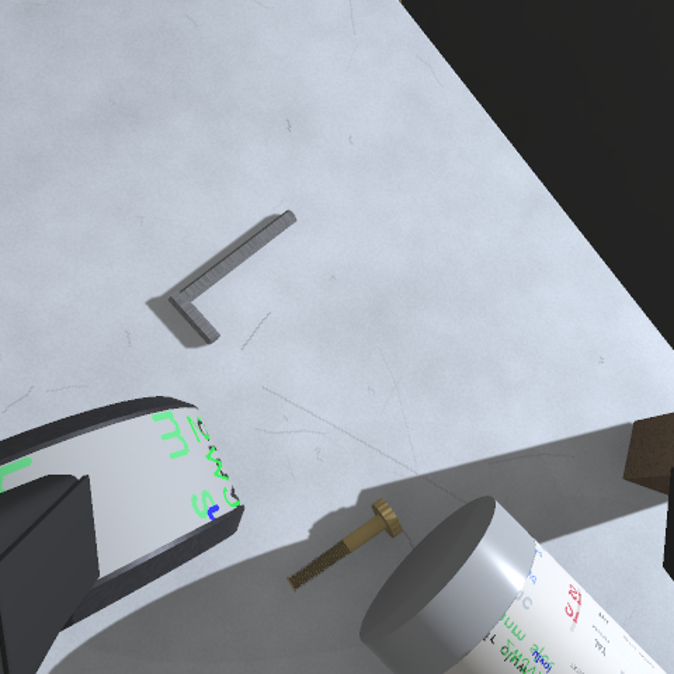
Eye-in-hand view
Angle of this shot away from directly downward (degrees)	16
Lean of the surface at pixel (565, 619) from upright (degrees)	63
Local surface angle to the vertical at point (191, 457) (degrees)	29
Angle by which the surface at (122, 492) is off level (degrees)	34
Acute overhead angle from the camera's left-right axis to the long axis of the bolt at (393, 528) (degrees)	32
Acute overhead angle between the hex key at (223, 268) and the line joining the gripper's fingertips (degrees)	43
